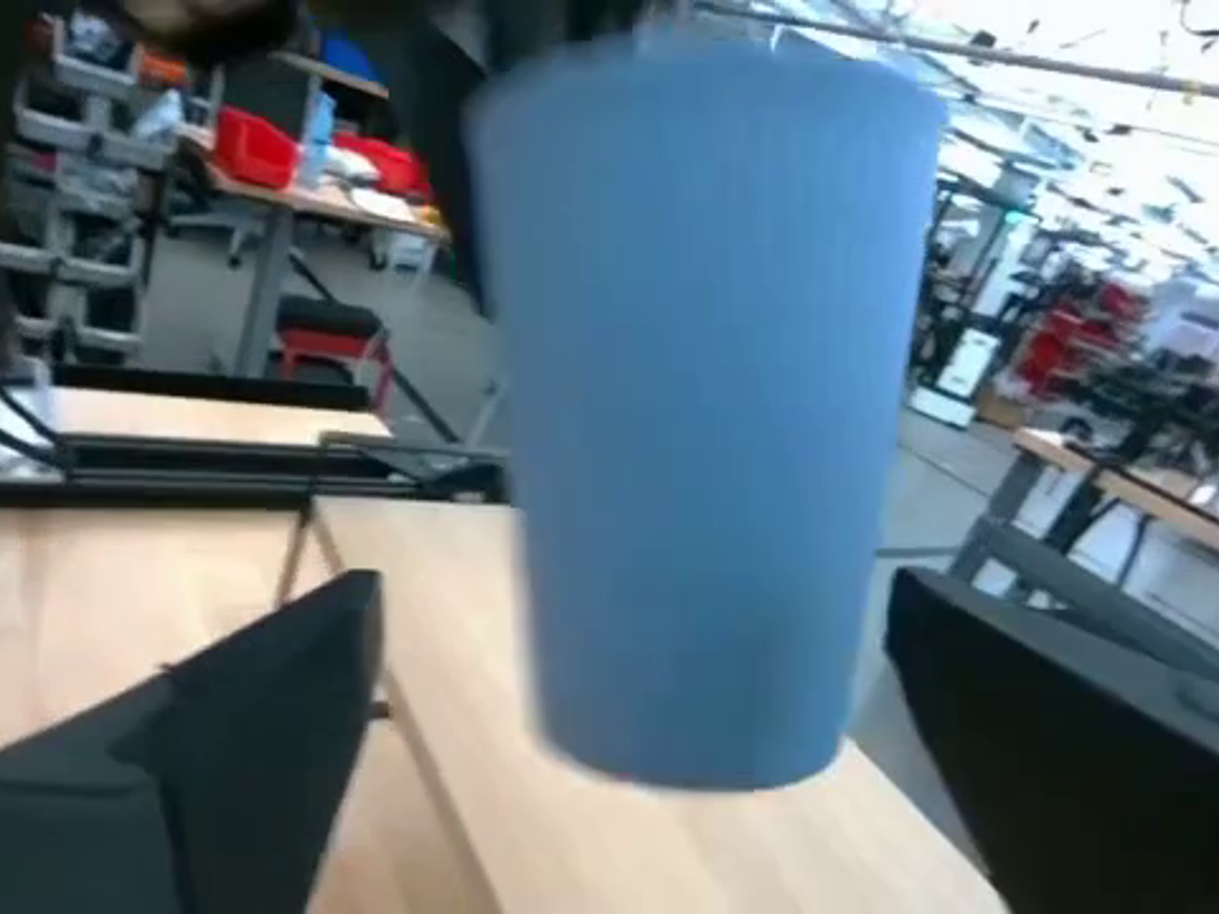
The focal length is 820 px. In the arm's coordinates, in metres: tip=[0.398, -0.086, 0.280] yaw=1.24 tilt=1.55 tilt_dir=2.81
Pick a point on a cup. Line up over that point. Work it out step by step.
Cup: at (704, 404)
Going straight down, the gripper lands: below the image
Error right in the image: about 0.004 m
Error up in the image: about 0.022 m
Image right, in the arm's axes = (cos(yaw), sin(yaw)) = (cos(1.24), sin(1.24)) = (0.325, 0.946)
Image up, in the arm's axes = (-sin(yaw), cos(yaw)) = (-0.946, 0.325)
Move = error right * image right + error up * image up = 0.004 * (0.325, 0.946) + 0.022 * (-0.946, 0.325) = (-0.020, 0.011) m
New position = tip + move = (0.398, -0.086) + (-0.020, 0.011) = (0.378, -0.075) m
Distance to move = sqrt((-0.020)^2 + 0.011^2) = 0.023 m
Lined up before the move (within 0.02 m)? 0.023 >= 0.02, so no
